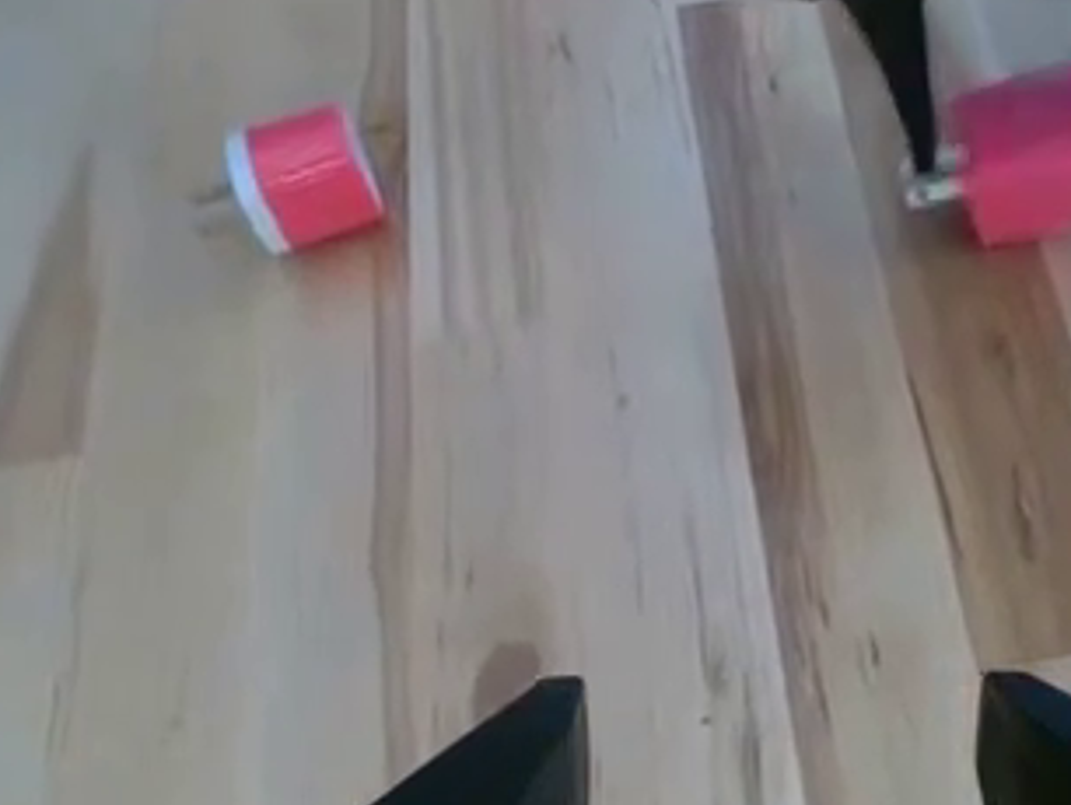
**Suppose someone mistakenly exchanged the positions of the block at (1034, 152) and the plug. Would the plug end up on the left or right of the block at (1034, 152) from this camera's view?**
right

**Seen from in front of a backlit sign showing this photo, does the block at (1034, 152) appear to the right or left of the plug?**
right

